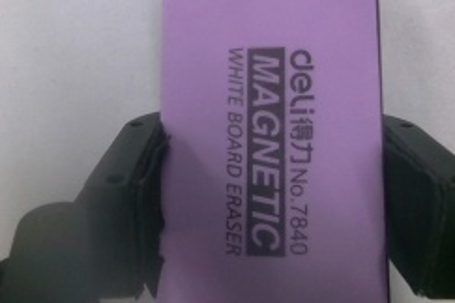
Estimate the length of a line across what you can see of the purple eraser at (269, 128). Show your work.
True size ≈ 4.3 cm
Opposite edges: (165, 128), (381, 128)
Size in the image = 381 - 165 = 216 px
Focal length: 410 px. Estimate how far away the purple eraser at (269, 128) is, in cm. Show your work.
Distance from the camera = focal length * true size / size in the image = 410 * 4.3 / 216 = 8.2 cm
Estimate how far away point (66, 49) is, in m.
0.134
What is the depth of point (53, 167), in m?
0.126
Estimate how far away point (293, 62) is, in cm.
8.0
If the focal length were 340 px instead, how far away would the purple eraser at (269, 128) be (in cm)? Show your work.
Distance from the camera = focal length * true size / size in the image = 340 * 4.3 / 216 = 6.8 cm
